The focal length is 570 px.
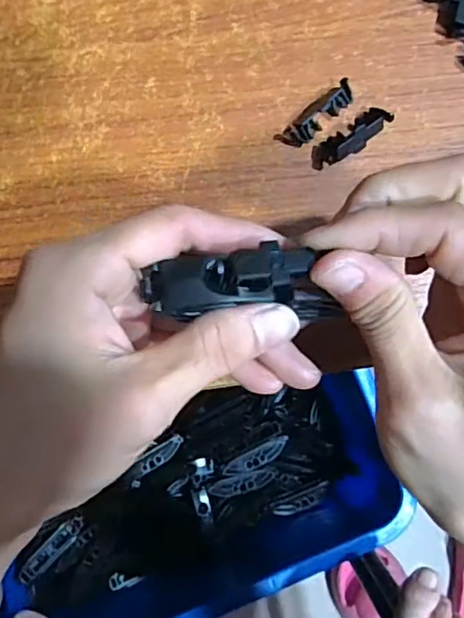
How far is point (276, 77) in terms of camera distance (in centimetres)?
25.5

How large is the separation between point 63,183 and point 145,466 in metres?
0.42

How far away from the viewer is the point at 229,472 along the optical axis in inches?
24.46

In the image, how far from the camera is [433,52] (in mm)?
261

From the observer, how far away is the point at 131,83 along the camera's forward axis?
0.819ft

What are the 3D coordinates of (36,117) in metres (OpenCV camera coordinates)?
(-0.086, -0.085, 0.245)

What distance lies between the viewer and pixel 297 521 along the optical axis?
0.62 metres

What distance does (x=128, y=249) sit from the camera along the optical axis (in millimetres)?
160

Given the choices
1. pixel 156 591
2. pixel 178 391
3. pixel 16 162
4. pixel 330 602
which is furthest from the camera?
pixel 330 602

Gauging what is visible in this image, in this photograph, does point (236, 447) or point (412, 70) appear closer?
point (412, 70)

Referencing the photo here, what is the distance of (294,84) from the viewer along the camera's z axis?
25.6cm

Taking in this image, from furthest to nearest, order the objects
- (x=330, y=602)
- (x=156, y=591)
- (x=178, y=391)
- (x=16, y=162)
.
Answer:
(x=330, y=602) > (x=156, y=591) > (x=16, y=162) > (x=178, y=391)

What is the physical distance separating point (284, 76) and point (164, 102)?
2.21 inches

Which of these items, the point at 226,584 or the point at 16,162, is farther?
the point at 226,584

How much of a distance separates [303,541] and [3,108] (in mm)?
524

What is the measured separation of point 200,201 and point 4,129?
0.09 meters

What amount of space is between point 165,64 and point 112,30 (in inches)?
1.15

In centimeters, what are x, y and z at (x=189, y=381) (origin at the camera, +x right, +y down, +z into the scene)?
(-1.2, 2.0, 16.0)

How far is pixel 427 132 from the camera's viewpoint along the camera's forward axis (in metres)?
0.26

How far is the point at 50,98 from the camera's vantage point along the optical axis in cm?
24.6

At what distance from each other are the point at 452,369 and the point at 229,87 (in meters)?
0.16

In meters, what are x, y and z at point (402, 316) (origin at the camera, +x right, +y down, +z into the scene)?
(0.050, 0.002, 0.169)

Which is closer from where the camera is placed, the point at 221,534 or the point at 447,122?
the point at 447,122
